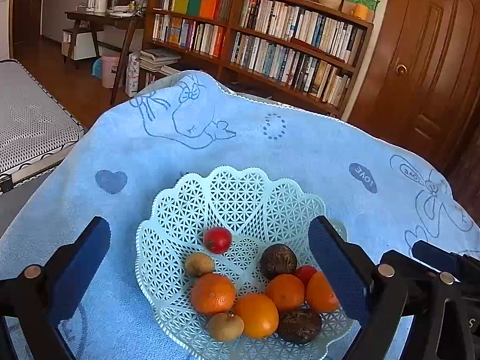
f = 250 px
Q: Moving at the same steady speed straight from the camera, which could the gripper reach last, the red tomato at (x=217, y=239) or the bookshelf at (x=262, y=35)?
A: The bookshelf
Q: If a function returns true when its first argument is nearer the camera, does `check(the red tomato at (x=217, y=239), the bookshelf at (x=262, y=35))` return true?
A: Yes
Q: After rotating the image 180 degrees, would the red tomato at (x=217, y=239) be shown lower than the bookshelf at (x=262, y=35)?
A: No
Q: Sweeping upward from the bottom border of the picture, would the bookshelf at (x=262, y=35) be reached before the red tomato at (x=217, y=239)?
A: No
